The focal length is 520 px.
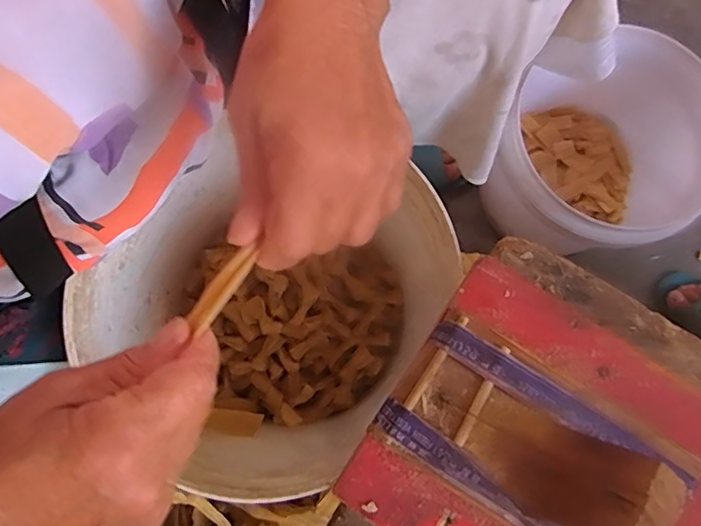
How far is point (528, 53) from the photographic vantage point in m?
0.42

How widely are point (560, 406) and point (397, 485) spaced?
4.00 inches

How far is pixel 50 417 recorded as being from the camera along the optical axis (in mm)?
195

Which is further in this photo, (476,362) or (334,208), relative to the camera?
(476,362)

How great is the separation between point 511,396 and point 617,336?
0.275 ft

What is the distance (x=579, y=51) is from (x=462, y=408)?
0.35m

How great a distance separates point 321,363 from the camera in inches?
24.87

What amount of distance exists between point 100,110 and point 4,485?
183 mm

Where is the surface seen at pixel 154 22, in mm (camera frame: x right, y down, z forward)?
(-105, -128, 278)

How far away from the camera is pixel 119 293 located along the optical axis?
472 millimetres

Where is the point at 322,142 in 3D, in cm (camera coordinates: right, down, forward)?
(-1.2, -5.0, 21.8)

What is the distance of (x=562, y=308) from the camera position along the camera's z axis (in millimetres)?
319

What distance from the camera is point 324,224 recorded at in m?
0.24

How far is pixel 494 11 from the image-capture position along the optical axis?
0.38 meters

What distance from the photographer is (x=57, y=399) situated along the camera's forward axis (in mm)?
204

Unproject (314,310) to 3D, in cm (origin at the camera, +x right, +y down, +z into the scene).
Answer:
(-4.2, 5.6, 61.4)

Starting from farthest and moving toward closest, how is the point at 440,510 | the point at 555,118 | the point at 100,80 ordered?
the point at 555,118, the point at 440,510, the point at 100,80

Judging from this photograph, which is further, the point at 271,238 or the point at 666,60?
the point at 666,60

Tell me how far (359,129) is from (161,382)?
134 mm

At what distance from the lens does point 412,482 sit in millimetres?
299

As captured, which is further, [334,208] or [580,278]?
[580,278]

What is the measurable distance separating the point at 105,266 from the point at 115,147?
14.3cm

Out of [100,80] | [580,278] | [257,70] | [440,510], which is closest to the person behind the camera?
[257,70]
